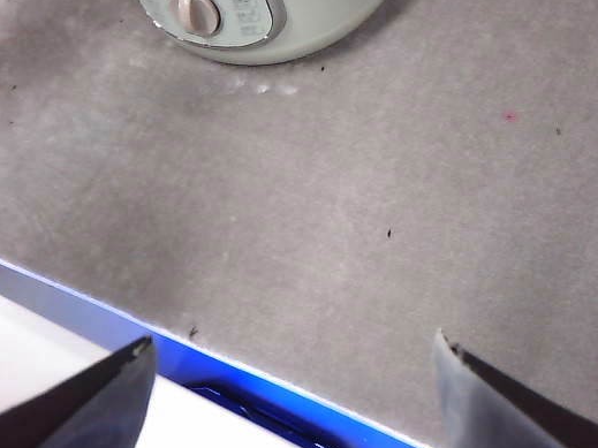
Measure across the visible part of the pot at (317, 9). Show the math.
True size ≈ 17.4 cm
Edge pixels: (150, 20), (365, 20)
Size in the image = 365 - 150 = 215 px
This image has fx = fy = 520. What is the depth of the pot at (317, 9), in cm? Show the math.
Depth = focal length × true size / size in the image = 520 × 17.4 / 215 = 42.1 cm
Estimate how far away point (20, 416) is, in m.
0.086
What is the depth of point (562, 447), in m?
0.082
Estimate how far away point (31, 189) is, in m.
0.447
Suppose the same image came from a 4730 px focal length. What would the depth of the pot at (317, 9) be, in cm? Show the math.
Depth = focal length × true size / size in the image = 4730 × 17.4 / 215 = 382.8 cm
